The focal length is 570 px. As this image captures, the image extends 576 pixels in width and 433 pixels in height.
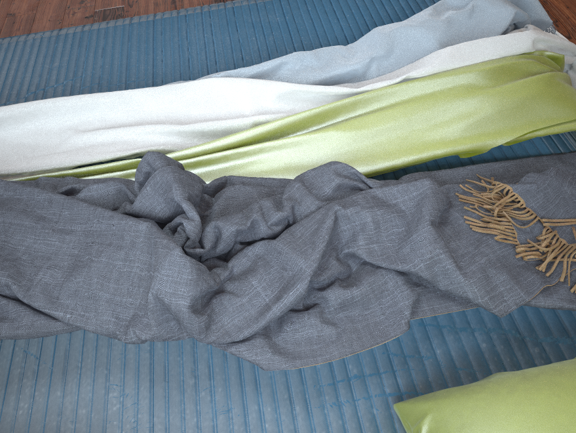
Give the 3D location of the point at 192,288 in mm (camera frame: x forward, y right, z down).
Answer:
(950, -152, 112)

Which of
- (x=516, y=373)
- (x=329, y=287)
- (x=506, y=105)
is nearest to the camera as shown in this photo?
(x=516, y=373)

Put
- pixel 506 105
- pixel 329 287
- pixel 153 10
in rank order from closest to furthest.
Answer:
pixel 329 287 → pixel 506 105 → pixel 153 10

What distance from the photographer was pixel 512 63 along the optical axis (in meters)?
1.38

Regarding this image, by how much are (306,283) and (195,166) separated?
0.45 meters

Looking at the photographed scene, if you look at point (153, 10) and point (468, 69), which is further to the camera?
point (153, 10)

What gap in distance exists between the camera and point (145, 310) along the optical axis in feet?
3.30

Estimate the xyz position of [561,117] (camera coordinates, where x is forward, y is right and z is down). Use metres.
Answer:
(1.29, 0.63, -0.23)

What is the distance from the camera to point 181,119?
1447mm

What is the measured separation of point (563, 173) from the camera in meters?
1.18

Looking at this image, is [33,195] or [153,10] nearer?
[33,195]

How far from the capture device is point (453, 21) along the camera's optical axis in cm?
154

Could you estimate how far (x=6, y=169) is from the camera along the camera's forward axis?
1.35 meters

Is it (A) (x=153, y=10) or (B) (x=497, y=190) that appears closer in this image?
(B) (x=497, y=190)

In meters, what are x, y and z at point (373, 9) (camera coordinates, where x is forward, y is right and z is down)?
(1.75, 0.27, -0.66)

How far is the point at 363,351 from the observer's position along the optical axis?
3.55 feet

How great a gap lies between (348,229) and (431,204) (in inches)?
6.4

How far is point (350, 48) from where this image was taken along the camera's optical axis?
5.14ft

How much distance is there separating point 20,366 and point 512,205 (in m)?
0.99

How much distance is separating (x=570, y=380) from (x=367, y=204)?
42cm

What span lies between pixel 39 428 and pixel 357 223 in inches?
25.7

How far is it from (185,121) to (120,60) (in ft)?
1.38

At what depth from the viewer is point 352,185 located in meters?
1.16
